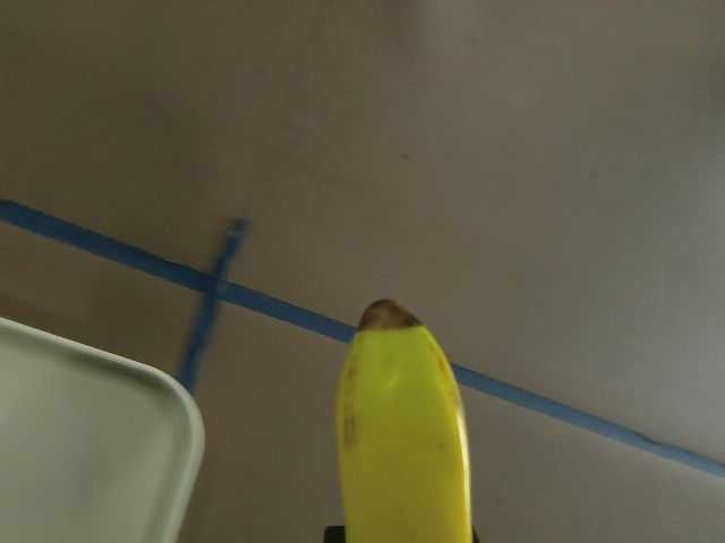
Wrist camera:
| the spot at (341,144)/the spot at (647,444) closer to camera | the spot at (341,144) |
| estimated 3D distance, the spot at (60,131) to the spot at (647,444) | 16 inches |
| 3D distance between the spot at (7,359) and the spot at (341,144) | 8 inches |
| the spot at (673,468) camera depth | 15 inches |
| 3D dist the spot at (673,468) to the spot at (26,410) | 16 inches |
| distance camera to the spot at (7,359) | 9 inches |
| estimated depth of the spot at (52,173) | 10 inches |
